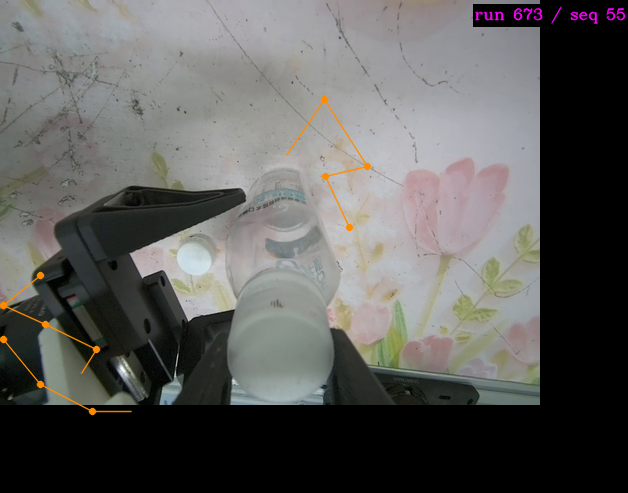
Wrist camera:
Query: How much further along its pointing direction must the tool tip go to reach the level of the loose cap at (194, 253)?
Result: 148 mm.
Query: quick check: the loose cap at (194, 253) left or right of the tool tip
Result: Left.
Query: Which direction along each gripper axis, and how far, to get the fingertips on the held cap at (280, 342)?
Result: 0 mm to the right, then 13 mm up, then 9 mm back.
